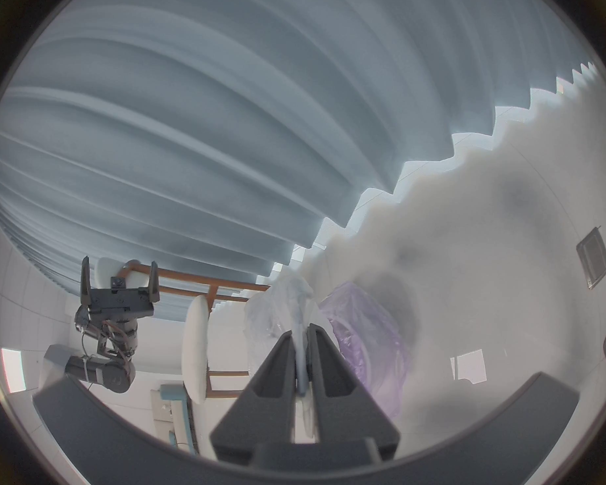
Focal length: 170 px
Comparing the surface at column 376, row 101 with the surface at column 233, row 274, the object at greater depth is the surface at column 233, row 274.
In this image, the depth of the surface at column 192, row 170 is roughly 412 millimetres.
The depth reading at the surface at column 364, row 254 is 589 millimetres.
